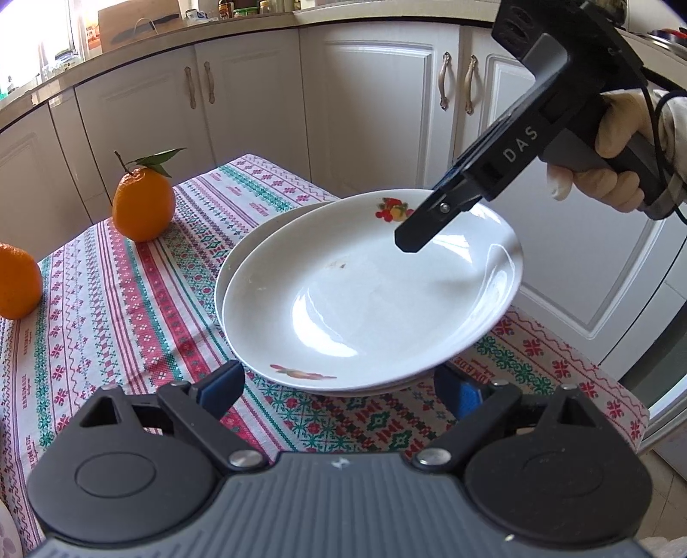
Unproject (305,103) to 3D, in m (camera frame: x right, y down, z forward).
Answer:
(-0.128, -0.691, 1.045)

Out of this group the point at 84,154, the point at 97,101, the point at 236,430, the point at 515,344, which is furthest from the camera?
the point at 84,154

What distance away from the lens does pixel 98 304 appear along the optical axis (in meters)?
0.249

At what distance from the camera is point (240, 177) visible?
0.422 m

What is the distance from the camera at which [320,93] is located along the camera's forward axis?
959 millimetres

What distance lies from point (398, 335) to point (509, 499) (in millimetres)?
124

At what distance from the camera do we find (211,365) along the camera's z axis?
205 millimetres

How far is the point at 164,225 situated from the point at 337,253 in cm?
22.4

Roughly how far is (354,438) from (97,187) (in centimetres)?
102.0

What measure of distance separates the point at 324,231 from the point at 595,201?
60.3cm

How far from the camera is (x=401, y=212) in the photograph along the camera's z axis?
0.229 meters

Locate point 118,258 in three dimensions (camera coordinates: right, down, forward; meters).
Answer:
(-0.253, -0.035, 0.301)

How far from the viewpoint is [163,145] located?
81.9 cm

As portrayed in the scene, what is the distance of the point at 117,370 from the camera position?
197mm

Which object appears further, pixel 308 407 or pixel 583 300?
pixel 583 300

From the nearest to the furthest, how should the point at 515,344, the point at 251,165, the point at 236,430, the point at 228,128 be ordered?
the point at 236,430
the point at 515,344
the point at 251,165
the point at 228,128

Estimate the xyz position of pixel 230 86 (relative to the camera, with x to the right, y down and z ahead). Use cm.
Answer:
(-35.5, -65.4, 84.4)

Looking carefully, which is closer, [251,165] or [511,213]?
[251,165]

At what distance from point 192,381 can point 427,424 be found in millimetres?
153

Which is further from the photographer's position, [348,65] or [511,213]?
[348,65]

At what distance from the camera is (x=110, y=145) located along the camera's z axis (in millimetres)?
695

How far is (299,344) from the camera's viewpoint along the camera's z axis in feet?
0.568

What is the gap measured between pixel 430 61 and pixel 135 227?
70.1cm
